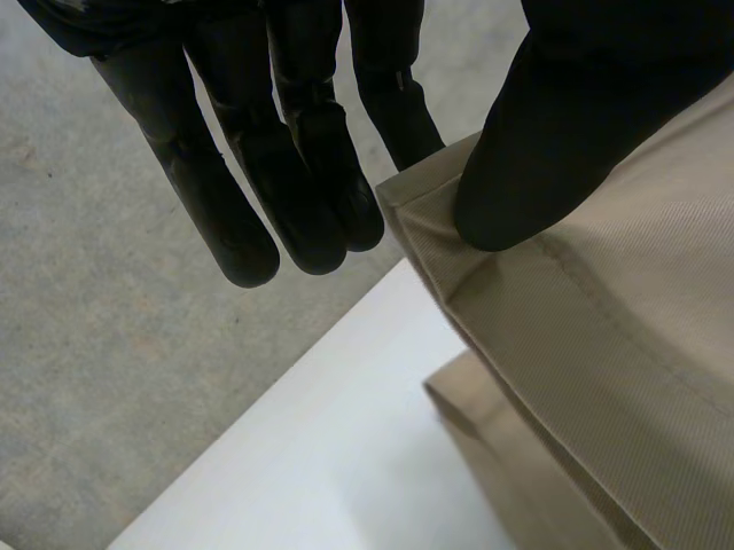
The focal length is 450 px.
### Tell me the distance from the viewpoint to point (x=305, y=374).
1: 424 mm 2: 596 mm
2: 596 mm

### What's the distance from my viewpoint to point (x=140, y=417)?
1: 567 mm 2: 268 mm
1: 567 mm

### How far from point (x=305, y=374) is point (x=486, y=69)?
1: 316 mm 2: 987 mm 3: 559 mm
3: 559 mm

### depth from camera for point (x=70, y=345)
1: 836 mm 2: 533 mm
2: 533 mm

